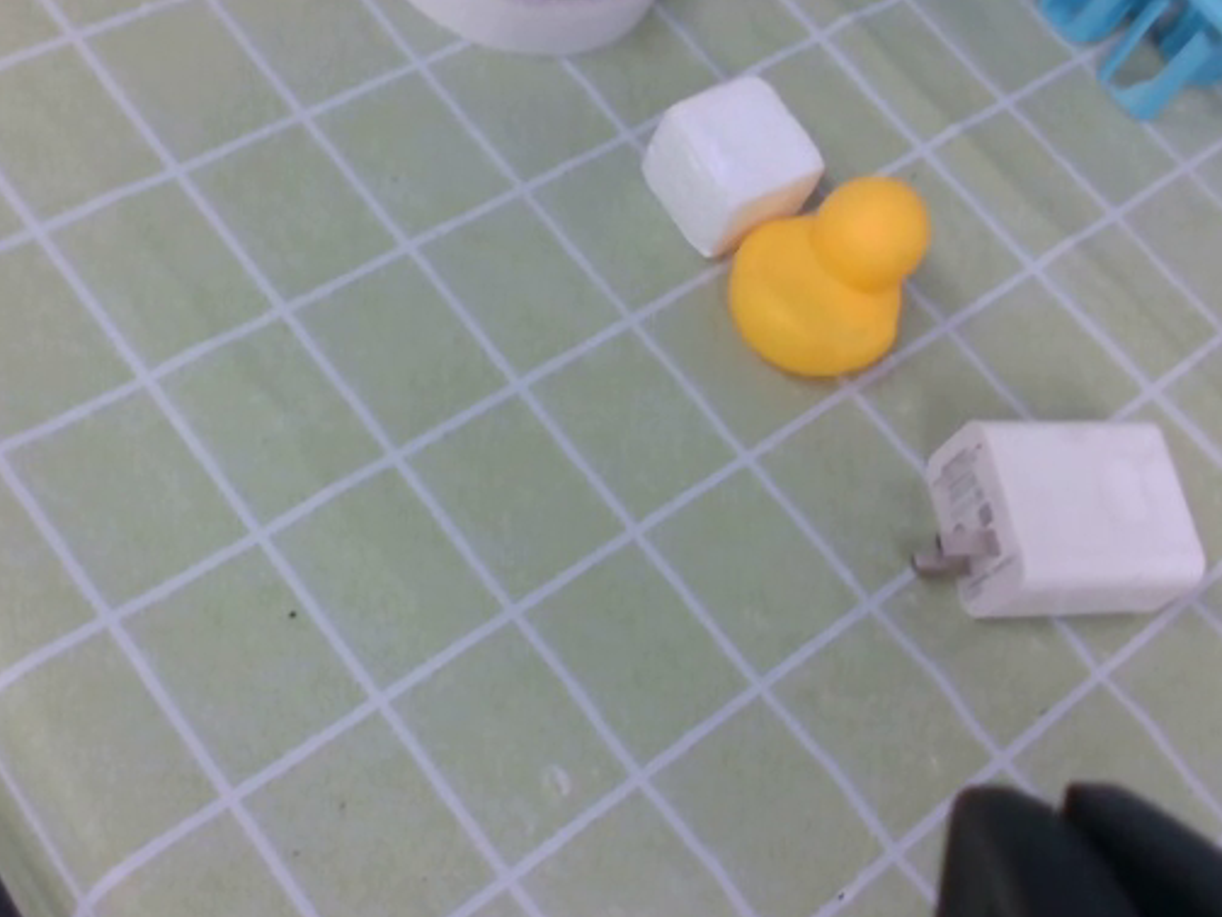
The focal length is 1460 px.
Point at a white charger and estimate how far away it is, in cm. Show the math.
Position in the image: (1063, 520)
Edges: (1066, 423), (1066, 614)
Size in the image = 614 - 423 = 191 px
Actual size ≈ 5.0 cm
Distance = focal length · actual size / size in the image = 1460 · 5.0 / 191 = 38.2 cm
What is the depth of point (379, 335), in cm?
38.4
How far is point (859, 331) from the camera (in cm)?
39.8
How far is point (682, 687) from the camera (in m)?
0.359
